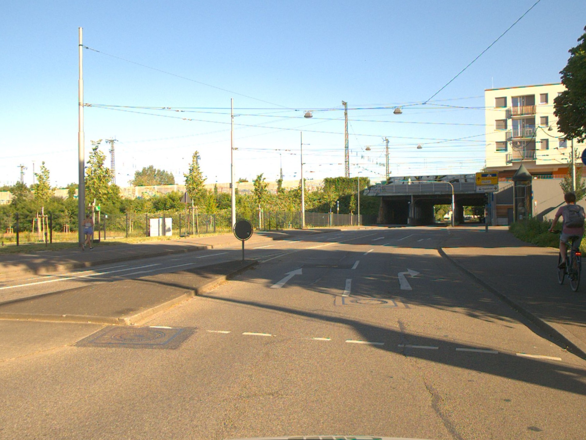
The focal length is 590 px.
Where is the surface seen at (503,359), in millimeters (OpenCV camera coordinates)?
(2338, 1481, 6552)

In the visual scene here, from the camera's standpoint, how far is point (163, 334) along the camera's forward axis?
7868mm

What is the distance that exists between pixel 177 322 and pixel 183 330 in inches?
33.8

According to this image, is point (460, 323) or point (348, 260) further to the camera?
point (348, 260)

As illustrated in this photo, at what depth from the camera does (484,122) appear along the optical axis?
79.1 metres

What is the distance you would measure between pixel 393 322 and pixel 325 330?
125 centimetres

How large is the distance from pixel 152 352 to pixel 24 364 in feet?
4.36

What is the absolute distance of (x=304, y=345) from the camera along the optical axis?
7.15 meters

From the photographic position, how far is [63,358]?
21.2 ft

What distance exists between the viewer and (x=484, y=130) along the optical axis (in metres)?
79.0

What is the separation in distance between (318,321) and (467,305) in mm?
3353

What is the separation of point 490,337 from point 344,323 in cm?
205

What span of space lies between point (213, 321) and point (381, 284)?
610 centimetres

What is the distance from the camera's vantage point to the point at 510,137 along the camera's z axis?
77943 mm

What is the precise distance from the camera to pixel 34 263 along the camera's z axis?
23.3 meters

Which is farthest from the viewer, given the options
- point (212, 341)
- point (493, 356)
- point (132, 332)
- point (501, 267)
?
point (501, 267)

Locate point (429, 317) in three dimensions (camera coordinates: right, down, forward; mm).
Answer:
(2134, 1459, 9244)

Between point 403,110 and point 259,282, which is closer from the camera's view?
point 259,282

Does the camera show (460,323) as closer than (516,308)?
Yes

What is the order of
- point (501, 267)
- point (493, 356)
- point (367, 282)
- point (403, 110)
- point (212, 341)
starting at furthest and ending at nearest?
point (403, 110) → point (501, 267) → point (367, 282) → point (212, 341) → point (493, 356)

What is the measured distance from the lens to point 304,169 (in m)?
65.5

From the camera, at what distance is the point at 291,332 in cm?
790

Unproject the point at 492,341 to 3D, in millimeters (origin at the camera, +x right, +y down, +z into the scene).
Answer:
(2531, 1467, 7450)
